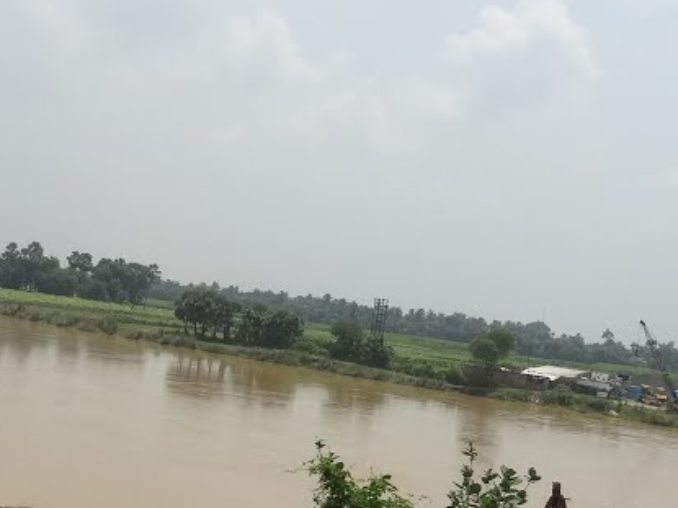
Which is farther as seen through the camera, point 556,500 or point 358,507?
point 556,500

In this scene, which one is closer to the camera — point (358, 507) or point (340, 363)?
point (358, 507)

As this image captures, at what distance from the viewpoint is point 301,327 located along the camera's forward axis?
6056 centimetres

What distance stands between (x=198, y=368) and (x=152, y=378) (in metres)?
7.93

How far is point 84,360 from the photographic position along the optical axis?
135 ft

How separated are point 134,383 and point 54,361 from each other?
5.30 meters

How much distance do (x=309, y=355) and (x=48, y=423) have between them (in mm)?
35046

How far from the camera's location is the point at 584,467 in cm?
3074

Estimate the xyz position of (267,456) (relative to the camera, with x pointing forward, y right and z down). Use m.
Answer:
(23.62, -1.82, 5.12)

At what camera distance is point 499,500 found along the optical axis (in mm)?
5968

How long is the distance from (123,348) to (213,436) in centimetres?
2643

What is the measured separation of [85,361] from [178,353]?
12.4 m

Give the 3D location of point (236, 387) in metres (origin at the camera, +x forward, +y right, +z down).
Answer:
(39.55, -4.34, 5.67)

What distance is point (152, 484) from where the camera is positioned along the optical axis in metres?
18.2

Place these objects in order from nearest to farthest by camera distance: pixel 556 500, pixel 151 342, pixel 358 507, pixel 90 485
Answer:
1. pixel 358 507
2. pixel 556 500
3. pixel 90 485
4. pixel 151 342

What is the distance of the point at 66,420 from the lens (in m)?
24.4

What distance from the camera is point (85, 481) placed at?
57.9ft

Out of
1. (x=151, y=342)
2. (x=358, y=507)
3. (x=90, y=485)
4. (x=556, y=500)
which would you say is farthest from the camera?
(x=151, y=342)

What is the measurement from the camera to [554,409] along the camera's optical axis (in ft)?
170

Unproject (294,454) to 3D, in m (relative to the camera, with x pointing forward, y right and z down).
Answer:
(24.51, -1.17, 5.26)

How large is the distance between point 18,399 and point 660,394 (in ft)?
167

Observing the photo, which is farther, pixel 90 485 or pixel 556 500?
pixel 90 485

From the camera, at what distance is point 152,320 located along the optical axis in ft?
231
